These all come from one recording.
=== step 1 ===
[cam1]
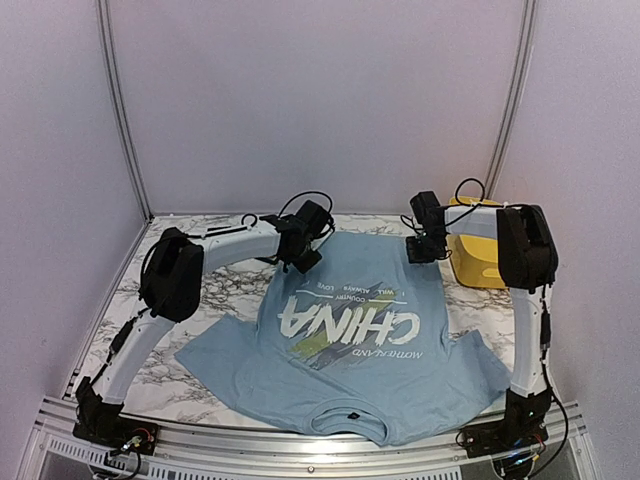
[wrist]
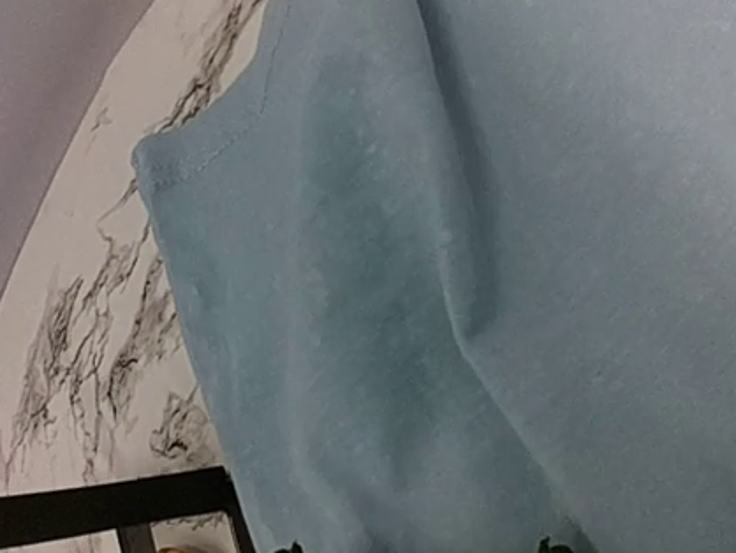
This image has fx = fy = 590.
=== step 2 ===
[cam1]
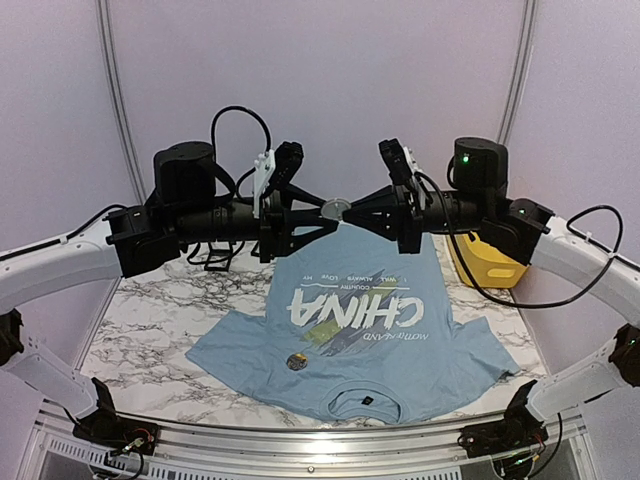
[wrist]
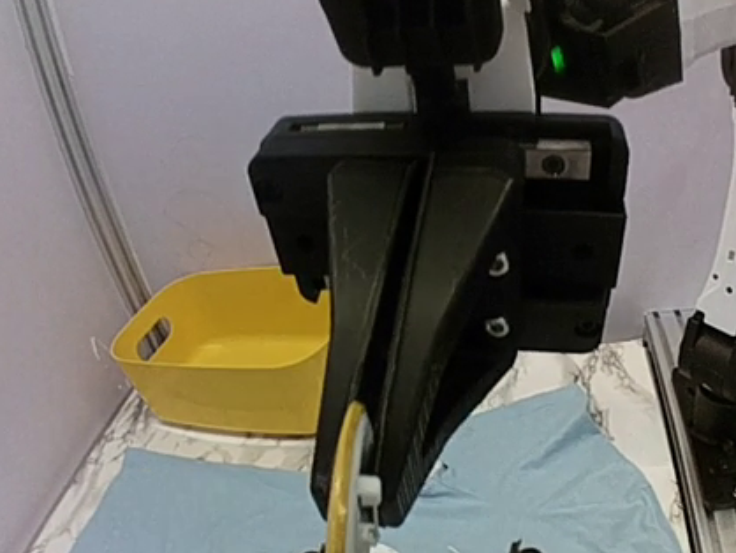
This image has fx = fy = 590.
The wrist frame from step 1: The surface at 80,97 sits 25.8 centimetres from the camera.
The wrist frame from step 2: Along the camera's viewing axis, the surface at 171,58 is 68.0 centimetres out.
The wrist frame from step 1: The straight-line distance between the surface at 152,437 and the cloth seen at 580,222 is 14.8 centimetres.
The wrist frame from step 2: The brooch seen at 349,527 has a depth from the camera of 9.3 centimetres.
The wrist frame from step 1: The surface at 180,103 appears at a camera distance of 19.4 centimetres.
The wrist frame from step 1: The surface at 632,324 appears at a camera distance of 10.1 centimetres.
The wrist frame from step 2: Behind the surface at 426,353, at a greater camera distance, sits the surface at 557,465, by 42.7 centimetres.
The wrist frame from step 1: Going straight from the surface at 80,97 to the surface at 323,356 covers 20.8 centimetres.
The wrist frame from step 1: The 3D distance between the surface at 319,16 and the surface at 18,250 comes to 24.8 centimetres.
